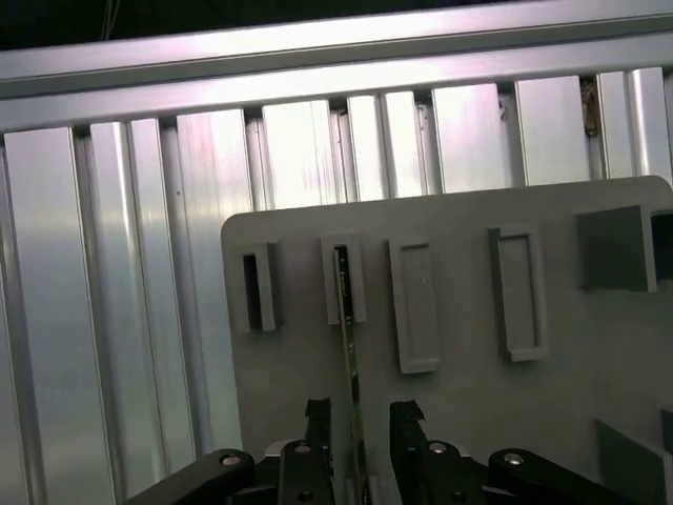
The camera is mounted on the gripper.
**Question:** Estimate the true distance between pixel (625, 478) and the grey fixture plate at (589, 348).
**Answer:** approx. 5.3 cm

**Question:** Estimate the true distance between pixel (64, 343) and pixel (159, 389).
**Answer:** approx. 4.9 cm

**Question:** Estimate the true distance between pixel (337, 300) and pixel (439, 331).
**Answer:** approx. 5.2 cm

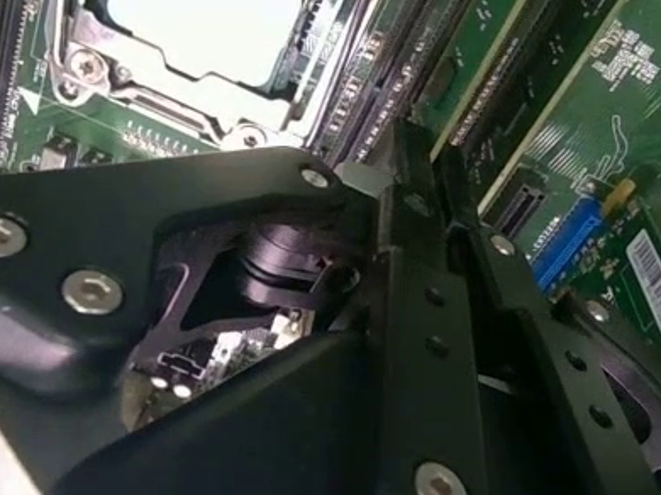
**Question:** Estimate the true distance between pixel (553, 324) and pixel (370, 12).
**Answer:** approx. 9.2 cm

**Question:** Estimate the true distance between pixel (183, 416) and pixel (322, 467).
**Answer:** approx. 1.5 cm

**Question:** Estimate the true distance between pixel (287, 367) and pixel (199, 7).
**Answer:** approx. 11.0 cm

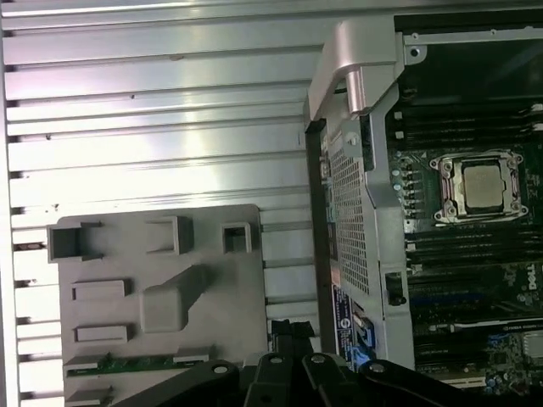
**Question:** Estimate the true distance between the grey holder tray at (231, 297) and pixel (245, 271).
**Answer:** approx. 3.1 cm

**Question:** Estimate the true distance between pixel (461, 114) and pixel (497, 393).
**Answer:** approx. 29.3 cm

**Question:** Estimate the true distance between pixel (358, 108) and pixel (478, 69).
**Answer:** approx. 13.8 cm

